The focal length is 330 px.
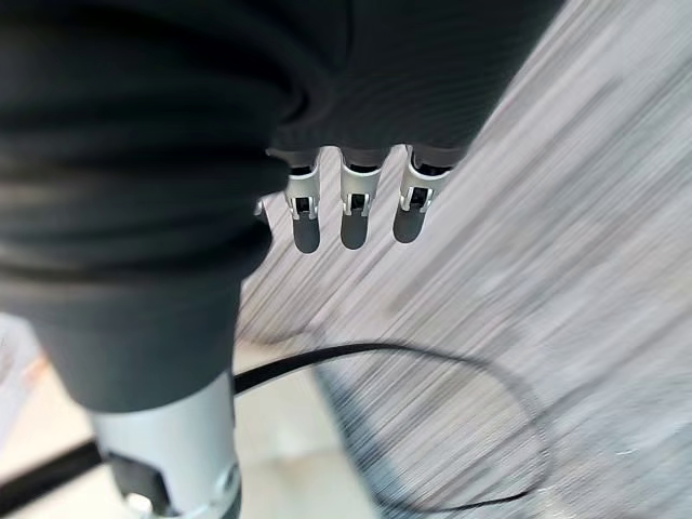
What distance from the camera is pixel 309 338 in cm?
89.3

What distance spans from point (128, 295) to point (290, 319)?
931 millimetres

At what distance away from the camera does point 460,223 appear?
26.15 inches

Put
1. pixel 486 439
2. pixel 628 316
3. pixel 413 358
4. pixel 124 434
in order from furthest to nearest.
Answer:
1. pixel 413 358
2. pixel 486 439
3. pixel 628 316
4. pixel 124 434

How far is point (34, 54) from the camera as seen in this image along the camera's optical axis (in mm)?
35

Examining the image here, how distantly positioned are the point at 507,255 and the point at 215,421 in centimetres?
62.6

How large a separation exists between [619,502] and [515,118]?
2.105 feet

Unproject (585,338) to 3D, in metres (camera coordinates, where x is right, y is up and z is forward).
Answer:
(0.377, -0.099, 0.499)

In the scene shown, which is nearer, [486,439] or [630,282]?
[630,282]

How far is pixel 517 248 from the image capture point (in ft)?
1.921

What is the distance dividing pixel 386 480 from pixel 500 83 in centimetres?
75.4

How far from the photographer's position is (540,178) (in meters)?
0.579

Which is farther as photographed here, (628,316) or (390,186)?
(390,186)

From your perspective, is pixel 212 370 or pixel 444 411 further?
pixel 444 411

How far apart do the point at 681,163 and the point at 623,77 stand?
0.176 metres

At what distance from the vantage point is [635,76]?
0.509 m

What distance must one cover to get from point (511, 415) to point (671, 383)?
21.5cm

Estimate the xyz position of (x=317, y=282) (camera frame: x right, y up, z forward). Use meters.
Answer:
(-0.059, -0.025, 0.917)

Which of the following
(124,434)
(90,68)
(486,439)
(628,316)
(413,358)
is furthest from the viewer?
(413,358)

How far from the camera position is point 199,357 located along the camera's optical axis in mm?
62

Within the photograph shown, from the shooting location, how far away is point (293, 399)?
0.599 m

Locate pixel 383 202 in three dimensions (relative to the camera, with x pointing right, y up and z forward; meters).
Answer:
(0.112, 0.177, 0.810)

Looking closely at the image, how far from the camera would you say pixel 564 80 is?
0.578 meters
